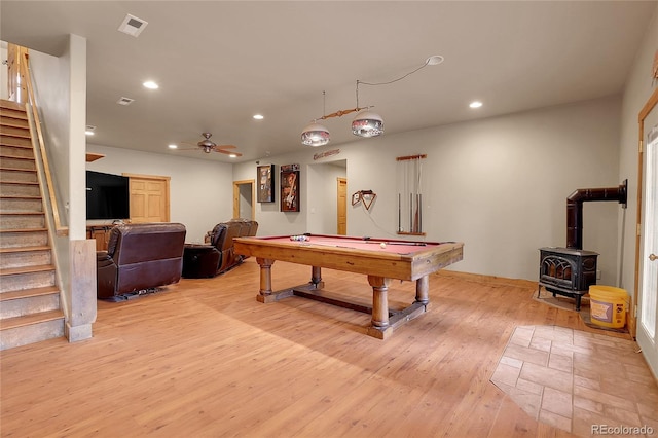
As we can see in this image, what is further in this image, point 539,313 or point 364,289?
point 364,289

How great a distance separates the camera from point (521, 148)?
4.82 meters

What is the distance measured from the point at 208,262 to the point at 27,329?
2616 mm

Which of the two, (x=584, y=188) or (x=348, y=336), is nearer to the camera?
(x=348, y=336)

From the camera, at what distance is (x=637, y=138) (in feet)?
9.80

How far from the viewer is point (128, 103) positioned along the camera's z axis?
14.7 feet

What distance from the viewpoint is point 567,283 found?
12.4 ft

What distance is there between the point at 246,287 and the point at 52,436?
3165 mm

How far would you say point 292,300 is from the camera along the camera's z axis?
4078 mm

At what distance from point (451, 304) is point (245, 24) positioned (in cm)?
377

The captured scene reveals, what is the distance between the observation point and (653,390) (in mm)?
2041

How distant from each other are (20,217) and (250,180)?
615 centimetres

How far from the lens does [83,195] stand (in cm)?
282

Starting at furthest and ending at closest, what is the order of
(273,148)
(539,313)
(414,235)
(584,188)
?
(273,148) → (414,235) → (584,188) → (539,313)

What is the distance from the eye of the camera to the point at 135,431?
5.37 feet

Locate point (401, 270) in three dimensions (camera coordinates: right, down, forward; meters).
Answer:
(0.60, 0.43, 2.57)

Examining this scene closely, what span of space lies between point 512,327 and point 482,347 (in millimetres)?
707

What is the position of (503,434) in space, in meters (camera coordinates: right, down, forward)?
(0.91, 1.13, 1.63)

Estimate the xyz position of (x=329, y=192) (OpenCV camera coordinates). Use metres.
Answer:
(0.01, -0.75, 8.87)

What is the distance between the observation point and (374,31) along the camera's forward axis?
8.79 feet

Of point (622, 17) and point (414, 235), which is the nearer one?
point (622, 17)

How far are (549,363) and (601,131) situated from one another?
3551 millimetres

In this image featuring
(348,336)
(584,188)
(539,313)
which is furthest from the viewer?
(584,188)
